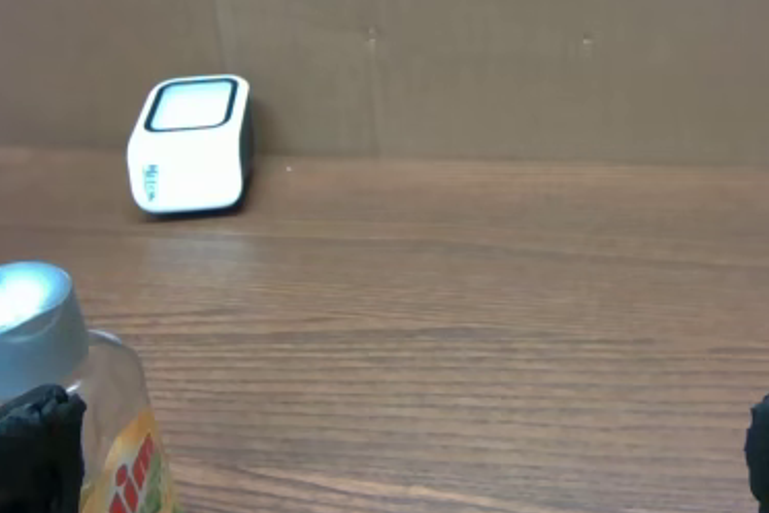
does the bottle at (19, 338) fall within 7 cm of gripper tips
No.
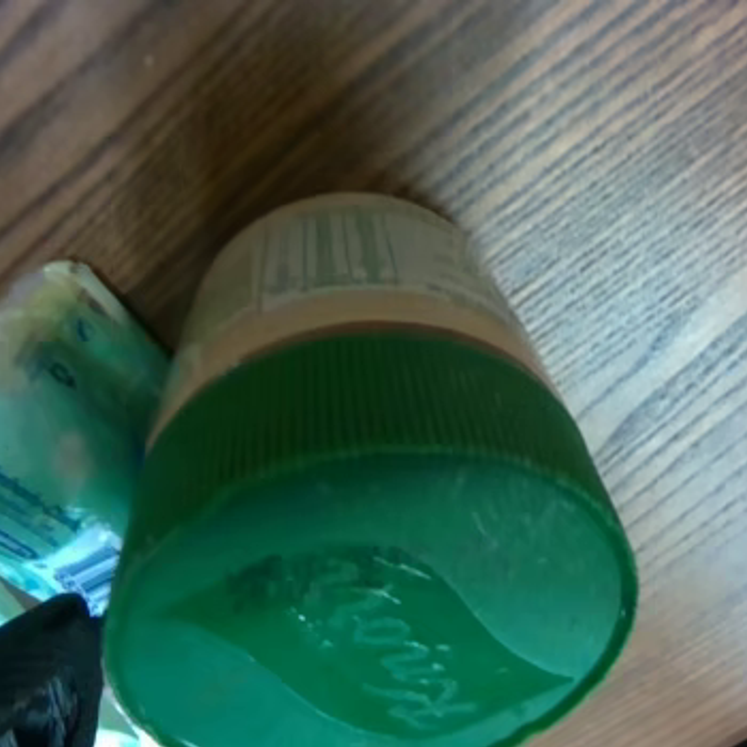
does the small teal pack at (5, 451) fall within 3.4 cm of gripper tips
No.
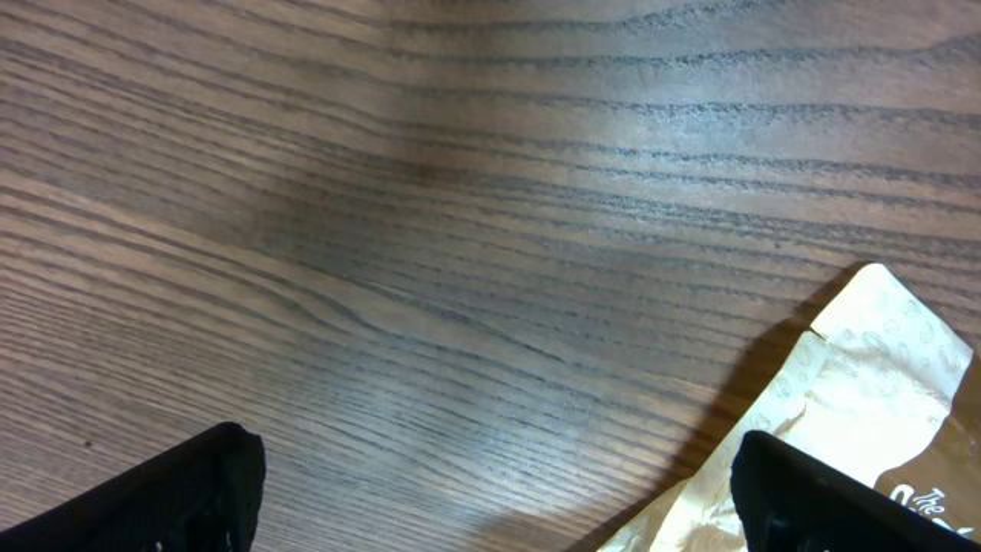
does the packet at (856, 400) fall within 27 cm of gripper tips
Yes.
